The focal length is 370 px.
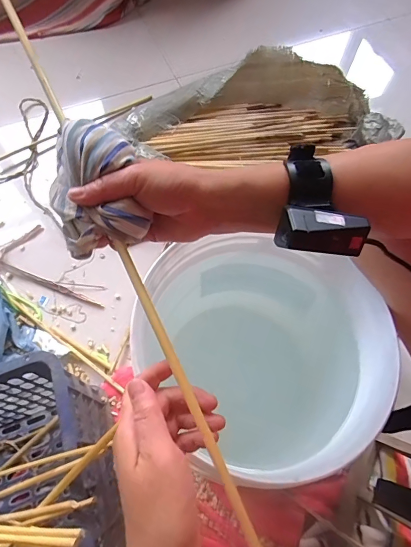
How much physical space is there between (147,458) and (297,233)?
0.18 metres

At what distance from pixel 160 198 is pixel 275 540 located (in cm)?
62.3

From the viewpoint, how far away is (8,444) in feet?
2.28

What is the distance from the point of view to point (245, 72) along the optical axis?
1.02 m

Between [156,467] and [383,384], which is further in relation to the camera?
[383,384]

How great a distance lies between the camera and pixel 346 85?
39.88 inches

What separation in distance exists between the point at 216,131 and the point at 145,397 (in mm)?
817

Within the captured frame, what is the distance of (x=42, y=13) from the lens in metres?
1.16

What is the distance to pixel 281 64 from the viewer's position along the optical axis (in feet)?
3.30

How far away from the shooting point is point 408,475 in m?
0.71

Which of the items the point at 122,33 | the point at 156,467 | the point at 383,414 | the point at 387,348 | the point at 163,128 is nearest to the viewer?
the point at 156,467

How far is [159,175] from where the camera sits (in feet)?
0.95

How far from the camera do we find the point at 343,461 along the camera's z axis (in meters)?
0.39

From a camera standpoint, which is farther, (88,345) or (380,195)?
(88,345)

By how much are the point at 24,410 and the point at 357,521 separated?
599 mm

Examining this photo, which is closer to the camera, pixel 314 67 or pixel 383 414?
pixel 383 414

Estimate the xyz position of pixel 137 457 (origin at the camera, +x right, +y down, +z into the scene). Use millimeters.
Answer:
(-44, 118, 254)

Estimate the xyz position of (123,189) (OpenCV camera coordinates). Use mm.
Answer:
(-65, -68, 290)

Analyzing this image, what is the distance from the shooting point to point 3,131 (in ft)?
3.35

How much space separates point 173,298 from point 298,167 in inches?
15.31

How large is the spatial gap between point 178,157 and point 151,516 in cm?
81.1

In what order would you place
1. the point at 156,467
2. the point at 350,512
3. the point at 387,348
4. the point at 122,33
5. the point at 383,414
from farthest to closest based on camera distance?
the point at 122,33, the point at 350,512, the point at 387,348, the point at 383,414, the point at 156,467

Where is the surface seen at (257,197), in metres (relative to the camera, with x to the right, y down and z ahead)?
(0.042, -0.063, 0.299)
